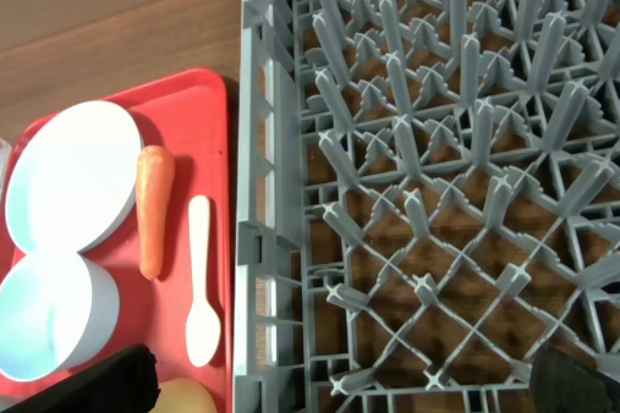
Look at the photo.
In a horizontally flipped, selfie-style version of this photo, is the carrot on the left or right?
right

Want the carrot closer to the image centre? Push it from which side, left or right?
left

